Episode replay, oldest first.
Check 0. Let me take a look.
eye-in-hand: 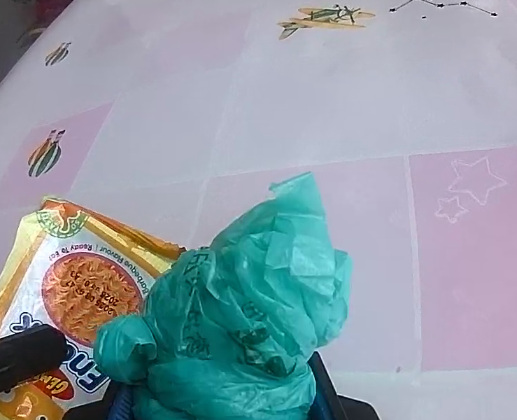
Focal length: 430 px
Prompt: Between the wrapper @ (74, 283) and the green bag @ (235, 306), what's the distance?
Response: 9.7cm

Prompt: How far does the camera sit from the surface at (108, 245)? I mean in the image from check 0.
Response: 16.1cm

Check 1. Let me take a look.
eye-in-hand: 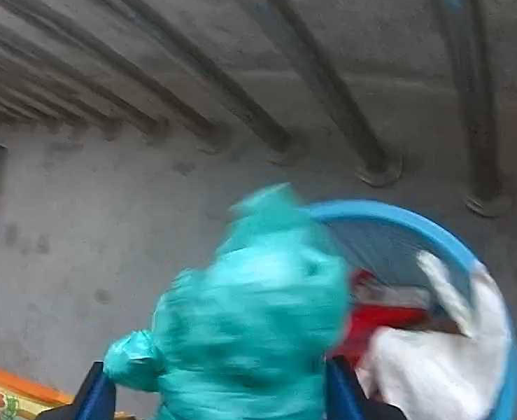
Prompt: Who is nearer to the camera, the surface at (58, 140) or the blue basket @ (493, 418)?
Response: the blue basket @ (493, 418)

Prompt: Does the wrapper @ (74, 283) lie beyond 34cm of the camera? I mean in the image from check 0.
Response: no

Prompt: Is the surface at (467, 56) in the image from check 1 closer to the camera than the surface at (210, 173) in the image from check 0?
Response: no

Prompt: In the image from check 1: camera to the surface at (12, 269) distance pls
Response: 95.4cm

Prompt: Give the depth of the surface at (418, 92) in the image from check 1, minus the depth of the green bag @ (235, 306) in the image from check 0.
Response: 45.1cm

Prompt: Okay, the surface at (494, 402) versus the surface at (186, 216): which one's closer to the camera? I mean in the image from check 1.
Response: the surface at (494, 402)

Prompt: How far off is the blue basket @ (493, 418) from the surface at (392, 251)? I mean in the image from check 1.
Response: 14.7cm

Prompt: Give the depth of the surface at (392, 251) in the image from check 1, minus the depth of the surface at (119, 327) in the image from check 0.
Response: 22.5cm

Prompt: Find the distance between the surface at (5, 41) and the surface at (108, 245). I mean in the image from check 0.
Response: 221.5cm

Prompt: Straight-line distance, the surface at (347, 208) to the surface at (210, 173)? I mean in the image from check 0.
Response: 7.7cm

